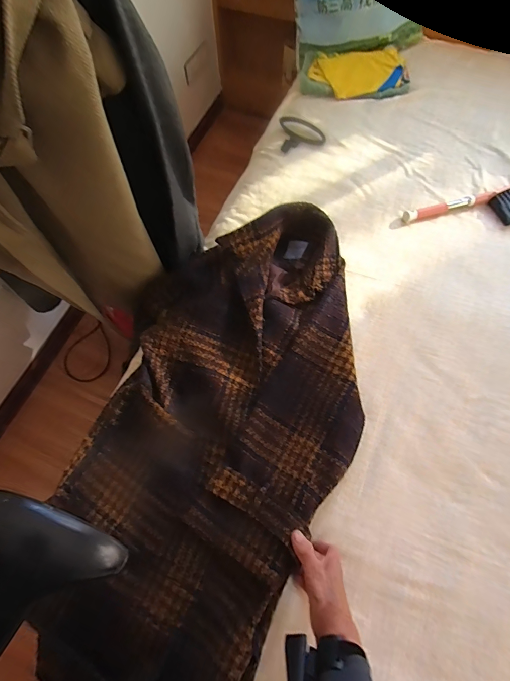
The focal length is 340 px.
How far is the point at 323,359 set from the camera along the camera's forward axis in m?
0.684

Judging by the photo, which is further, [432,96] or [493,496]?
[432,96]

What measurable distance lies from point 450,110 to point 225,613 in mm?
1286

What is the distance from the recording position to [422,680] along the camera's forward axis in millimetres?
515

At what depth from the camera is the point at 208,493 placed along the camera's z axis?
57.9 cm

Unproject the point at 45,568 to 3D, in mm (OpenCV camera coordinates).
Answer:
(-189, 205, 308)

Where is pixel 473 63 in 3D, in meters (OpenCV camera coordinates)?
(0.646, -0.821, 1.013)

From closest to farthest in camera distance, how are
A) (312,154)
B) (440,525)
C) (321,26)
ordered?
(440,525) < (312,154) < (321,26)

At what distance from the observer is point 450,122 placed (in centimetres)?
94.4

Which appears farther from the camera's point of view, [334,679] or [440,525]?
[440,525]

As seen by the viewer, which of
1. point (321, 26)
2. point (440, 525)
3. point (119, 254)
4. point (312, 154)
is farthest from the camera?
point (321, 26)

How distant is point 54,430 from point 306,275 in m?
0.982

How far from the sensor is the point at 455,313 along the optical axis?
75.1 centimetres

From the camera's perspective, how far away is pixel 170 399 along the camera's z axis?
0.650 m

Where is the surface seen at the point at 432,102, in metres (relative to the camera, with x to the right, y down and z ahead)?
(0.501, -0.669, 0.962)

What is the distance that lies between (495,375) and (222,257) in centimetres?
61.9

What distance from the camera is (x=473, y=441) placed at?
0.656 metres

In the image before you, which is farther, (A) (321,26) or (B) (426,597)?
(A) (321,26)

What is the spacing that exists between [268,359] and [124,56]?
0.517 m

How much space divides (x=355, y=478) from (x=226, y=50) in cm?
195.6

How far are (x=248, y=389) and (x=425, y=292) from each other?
0.458 m

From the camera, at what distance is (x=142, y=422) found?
2.095ft

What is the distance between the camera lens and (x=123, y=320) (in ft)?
3.619
